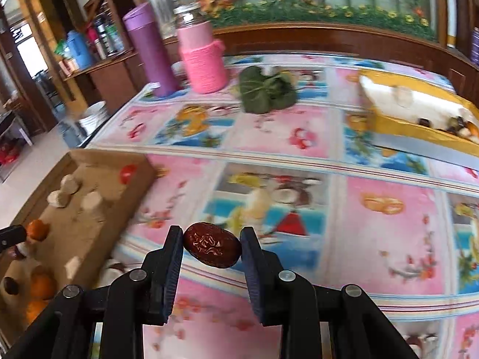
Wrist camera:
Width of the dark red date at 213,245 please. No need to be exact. About 0.02 m.
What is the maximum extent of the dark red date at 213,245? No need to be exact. About 0.03 m.
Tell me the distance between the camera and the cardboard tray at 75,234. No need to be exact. About 0.25 m.
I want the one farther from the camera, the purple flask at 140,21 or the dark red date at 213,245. The purple flask.
